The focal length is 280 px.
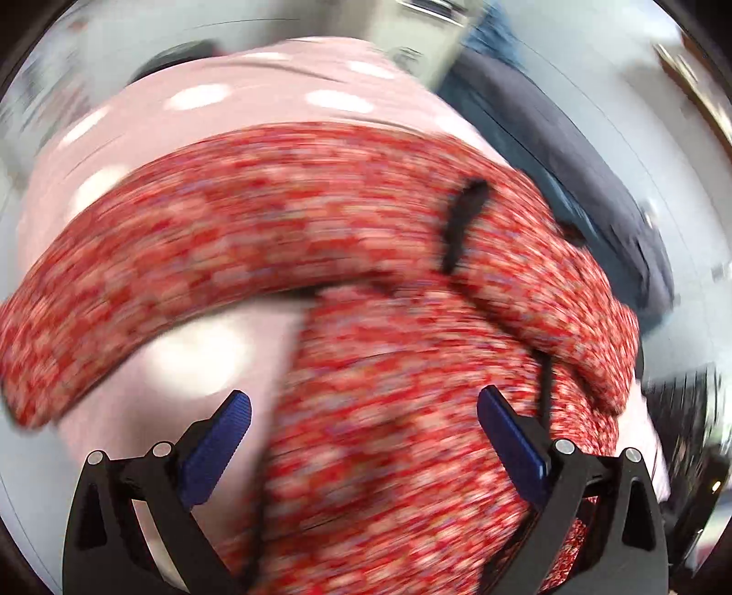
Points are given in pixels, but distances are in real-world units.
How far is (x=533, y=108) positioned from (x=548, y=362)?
113.9 cm

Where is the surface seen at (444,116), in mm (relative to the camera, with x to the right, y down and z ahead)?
(138, -344, 405)

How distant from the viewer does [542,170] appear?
2.618 ft

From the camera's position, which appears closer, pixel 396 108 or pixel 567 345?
pixel 567 345

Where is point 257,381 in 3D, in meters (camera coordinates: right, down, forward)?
(-0.077, 0.051, 0.182)

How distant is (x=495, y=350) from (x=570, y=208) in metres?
0.91

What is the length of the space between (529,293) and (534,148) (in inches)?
37.38

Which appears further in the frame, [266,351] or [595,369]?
[595,369]

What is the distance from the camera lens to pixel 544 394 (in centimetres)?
21.5

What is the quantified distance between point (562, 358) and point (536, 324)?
0.211 feet

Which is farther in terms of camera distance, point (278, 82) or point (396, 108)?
point (396, 108)

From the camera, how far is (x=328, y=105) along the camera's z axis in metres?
0.31

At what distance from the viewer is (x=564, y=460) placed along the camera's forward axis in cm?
5.9

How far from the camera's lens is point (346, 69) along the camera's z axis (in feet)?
1.20

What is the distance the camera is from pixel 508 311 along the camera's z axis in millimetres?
219

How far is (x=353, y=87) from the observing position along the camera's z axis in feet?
1.14

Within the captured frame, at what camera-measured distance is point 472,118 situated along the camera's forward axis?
957mm

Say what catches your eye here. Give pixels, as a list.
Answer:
- black wire basket [686, 403]
